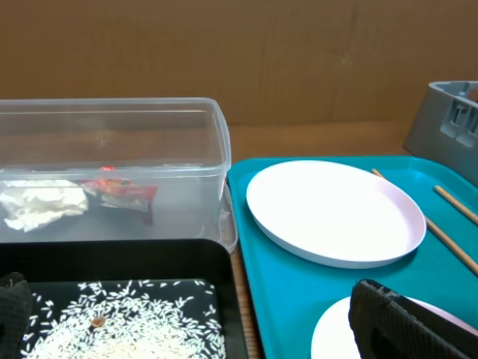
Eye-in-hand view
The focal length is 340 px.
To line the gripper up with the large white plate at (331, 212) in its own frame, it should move 16.1 cm to the right and 13.7 cm down.
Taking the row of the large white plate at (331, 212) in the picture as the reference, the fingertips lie below it.
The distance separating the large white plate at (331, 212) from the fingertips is 33.1 cm.
